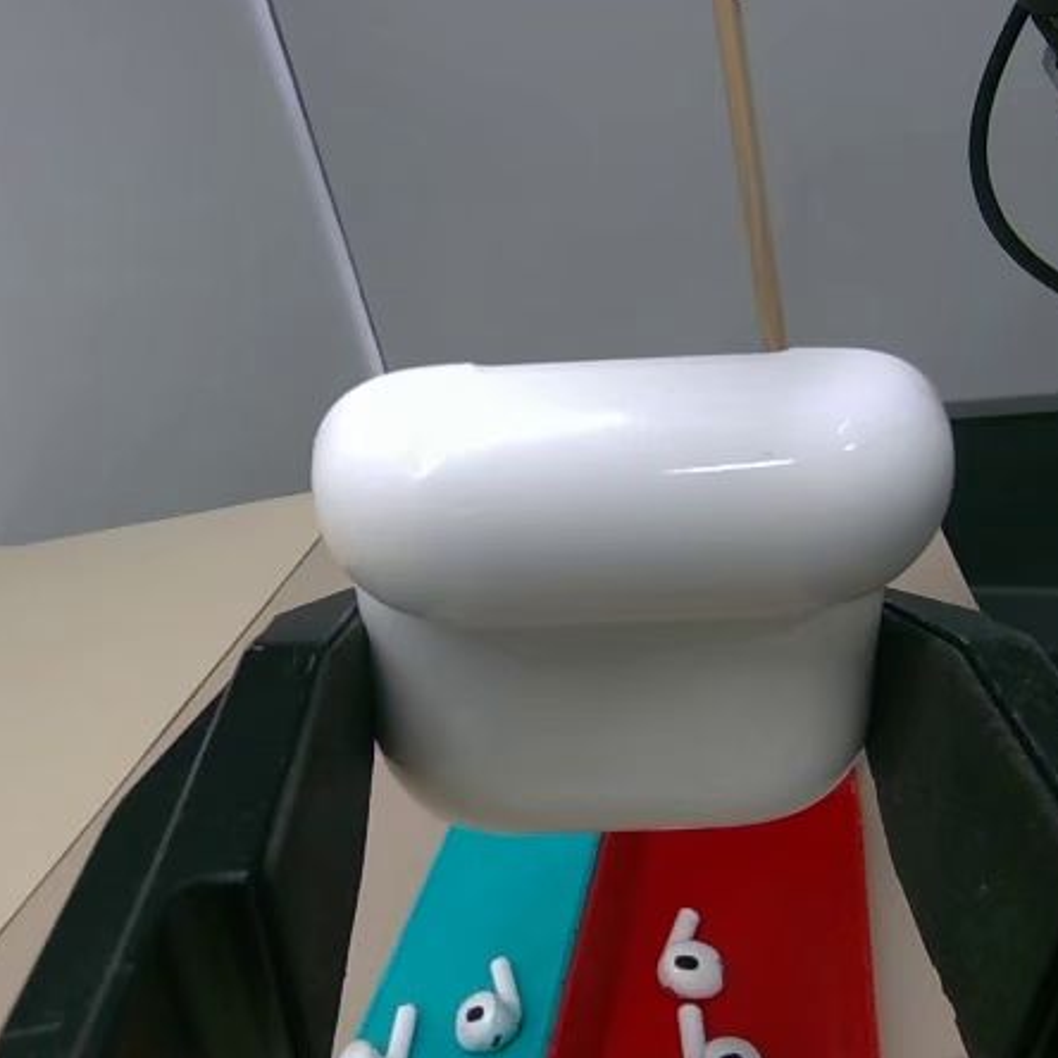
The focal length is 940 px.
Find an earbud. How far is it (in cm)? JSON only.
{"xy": [487, 1018], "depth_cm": 25.2}
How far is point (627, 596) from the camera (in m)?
0.074
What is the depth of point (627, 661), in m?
0.085
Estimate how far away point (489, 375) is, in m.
0.076
